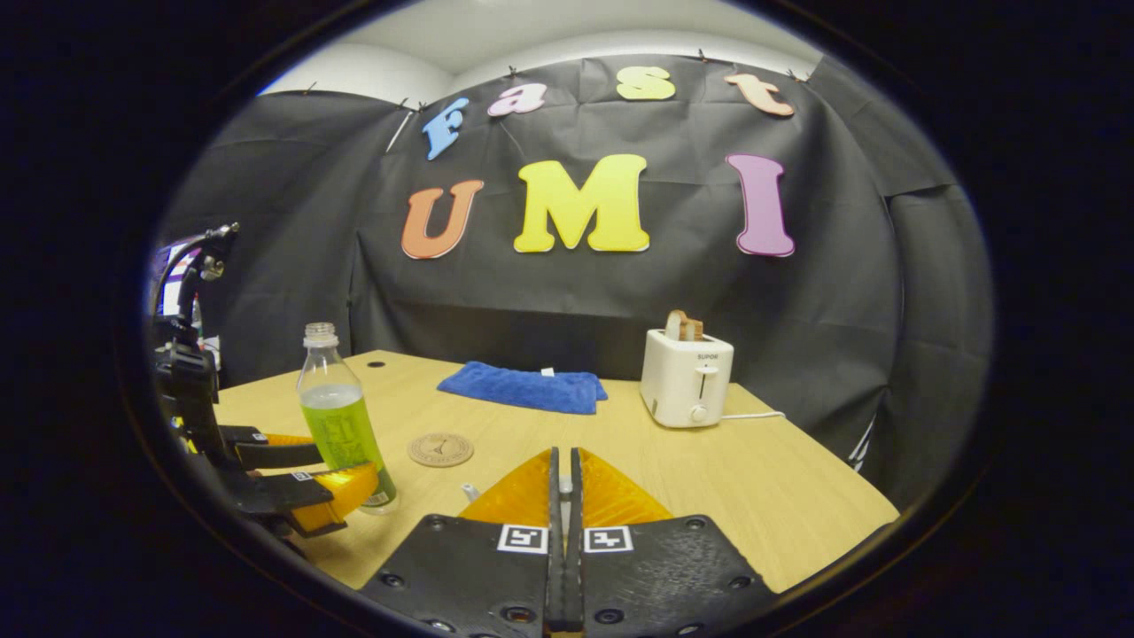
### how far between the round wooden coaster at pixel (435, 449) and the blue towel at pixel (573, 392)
About 331 millimetres.

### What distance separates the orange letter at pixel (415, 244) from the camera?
About 833 millimetres.

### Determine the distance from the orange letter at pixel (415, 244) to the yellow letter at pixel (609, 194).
About 667 millimetres.

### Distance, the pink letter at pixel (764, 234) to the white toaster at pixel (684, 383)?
About 445 millimetres.

